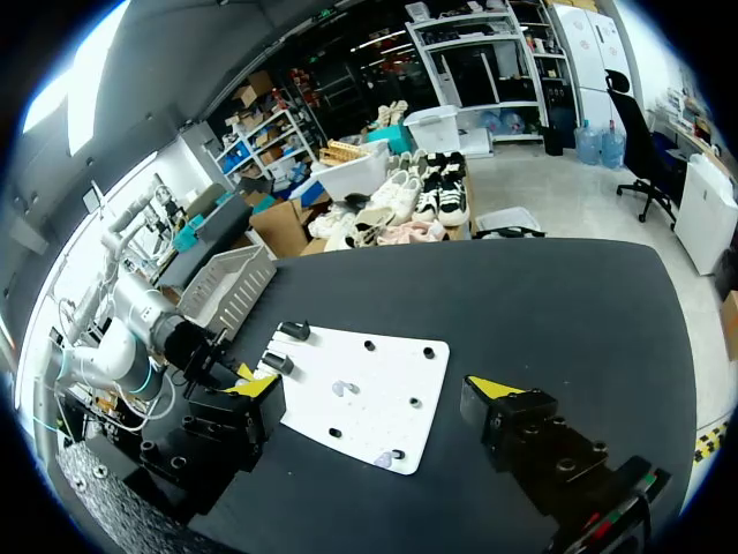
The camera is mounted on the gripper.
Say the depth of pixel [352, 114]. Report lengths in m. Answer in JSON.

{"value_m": 3.05}

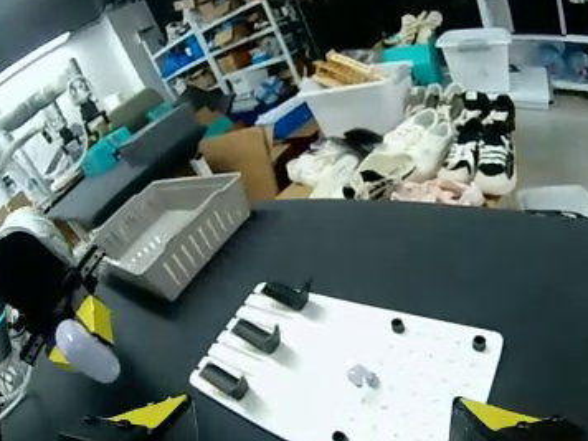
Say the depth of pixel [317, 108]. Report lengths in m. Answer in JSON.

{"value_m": 1.35}

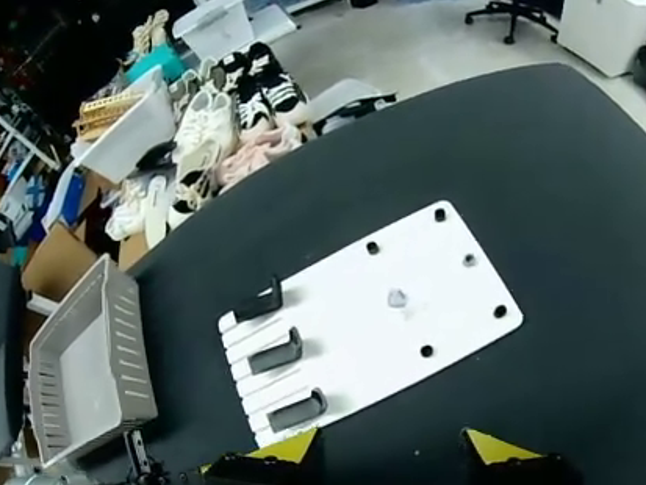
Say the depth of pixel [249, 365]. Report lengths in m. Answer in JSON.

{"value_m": 0.31}

